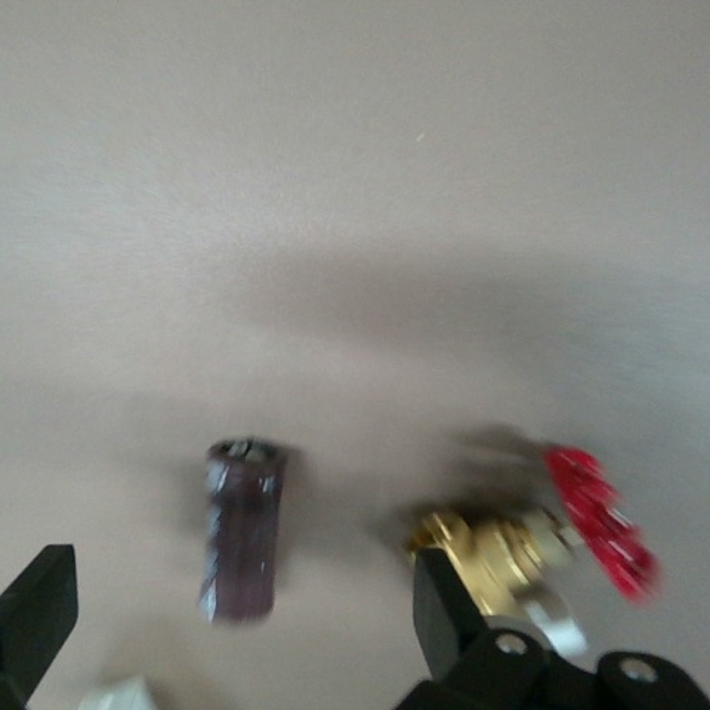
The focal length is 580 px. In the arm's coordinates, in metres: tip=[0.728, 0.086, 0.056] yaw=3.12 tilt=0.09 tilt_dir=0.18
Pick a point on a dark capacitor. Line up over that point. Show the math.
Dark capacitor: at (244, 530)
Spot straight below the gripper: (262, 523)
Error right in the image ≈ -0.006 m
Error up in the image ≈ -0.002 m
Image right, in the arm's axes = (cos(yaw), sin(yaw)) = (cos(3.12), sin(3.12)) = (-1.000, 0.022)
Image up, in the arm's axes = (-sin(yaw), cos(yaw)) = (-0.022, -1.000)
Move = error right × image right + error up × image up = -0.006 × (-1.000, 0.022) + (-0.002) × (-0.022, -1.000) = (0.006, 0.002) m
New position = tip + move = (0.728, 0.086) + (0.006, 0.002) = (0.734, 0.088) m
Length of the move = √(0.006² + 0.002²) = 0.006 m
Lined up before moving (within 0.02 m)? 0.006 < 0.02, so yes
